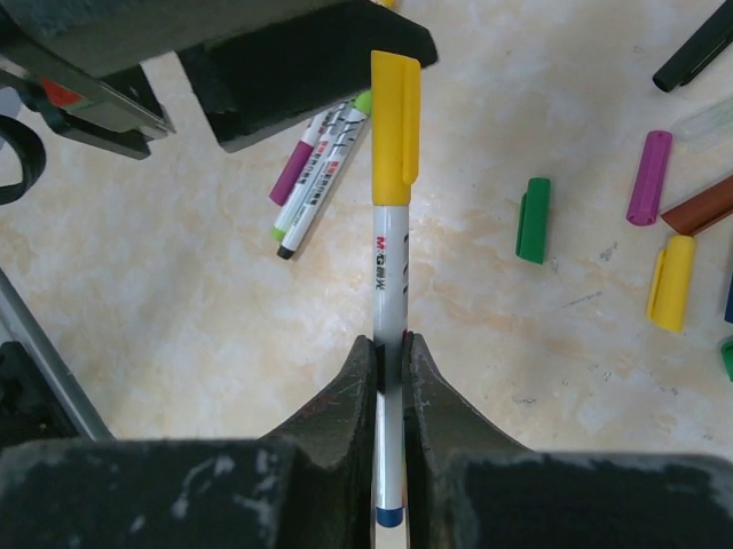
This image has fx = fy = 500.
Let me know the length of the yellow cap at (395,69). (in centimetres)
3.9 centimetres

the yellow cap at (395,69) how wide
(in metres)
0.012 metres

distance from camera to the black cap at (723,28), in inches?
8.3 inches

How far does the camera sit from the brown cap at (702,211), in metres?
0.209 metres

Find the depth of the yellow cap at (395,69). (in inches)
5.1 inches

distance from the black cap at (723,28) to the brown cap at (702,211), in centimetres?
8.0 centimetres

